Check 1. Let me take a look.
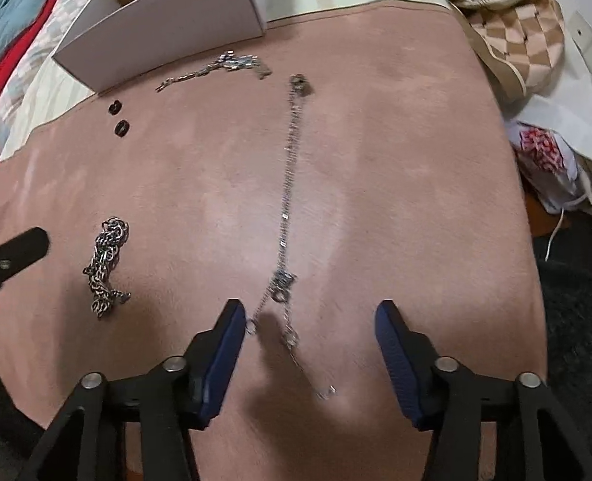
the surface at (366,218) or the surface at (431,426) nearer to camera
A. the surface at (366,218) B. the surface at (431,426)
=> B. the surface at (431,426)
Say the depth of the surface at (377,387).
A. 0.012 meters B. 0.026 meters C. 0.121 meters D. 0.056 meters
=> C. 0.121 meters
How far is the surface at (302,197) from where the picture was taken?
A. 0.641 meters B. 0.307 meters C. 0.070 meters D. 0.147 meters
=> D. 0.147 meters
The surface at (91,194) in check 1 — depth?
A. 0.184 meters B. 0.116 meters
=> A. 0.184 meters
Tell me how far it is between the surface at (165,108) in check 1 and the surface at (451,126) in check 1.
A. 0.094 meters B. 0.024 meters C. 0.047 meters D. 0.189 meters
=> D. 0.189 meters
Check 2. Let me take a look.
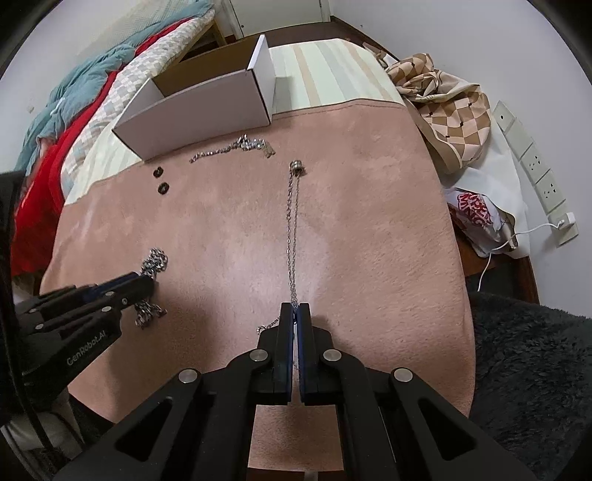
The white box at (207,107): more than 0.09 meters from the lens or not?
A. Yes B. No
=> A. Yes
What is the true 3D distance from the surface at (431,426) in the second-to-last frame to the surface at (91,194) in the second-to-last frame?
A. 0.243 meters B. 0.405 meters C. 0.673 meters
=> A. 0.243 meters
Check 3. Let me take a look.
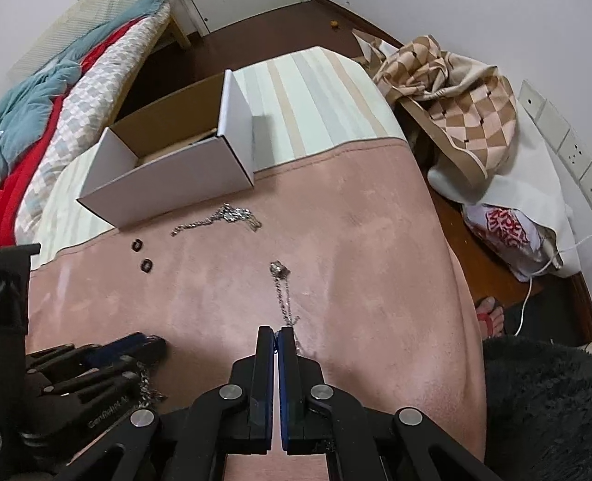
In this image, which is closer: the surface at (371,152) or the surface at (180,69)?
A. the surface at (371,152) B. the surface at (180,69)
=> A. the surface at (371,152)
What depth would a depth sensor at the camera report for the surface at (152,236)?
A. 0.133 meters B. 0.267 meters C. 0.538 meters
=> B. 0.267 meters
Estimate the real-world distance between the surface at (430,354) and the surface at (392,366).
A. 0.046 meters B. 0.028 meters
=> B. 0.028 meters
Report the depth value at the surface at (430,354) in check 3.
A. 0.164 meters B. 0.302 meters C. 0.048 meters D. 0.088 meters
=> A. 0.164 meters
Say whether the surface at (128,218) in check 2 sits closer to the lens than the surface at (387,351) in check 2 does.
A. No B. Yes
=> A. No
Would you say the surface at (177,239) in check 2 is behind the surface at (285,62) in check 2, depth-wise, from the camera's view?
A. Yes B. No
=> B. No
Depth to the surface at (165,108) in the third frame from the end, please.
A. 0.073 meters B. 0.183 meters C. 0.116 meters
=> B. 0.183 meters
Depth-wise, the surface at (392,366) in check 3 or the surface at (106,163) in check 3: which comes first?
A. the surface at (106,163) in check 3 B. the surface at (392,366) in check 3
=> B. the surface at (392,366) in check 3
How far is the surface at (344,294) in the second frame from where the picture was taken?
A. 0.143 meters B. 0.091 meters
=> A. 0.143 meters
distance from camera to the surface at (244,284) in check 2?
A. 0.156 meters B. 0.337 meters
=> A. 0.156 meters
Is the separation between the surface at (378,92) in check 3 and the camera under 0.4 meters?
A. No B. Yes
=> B. Yes
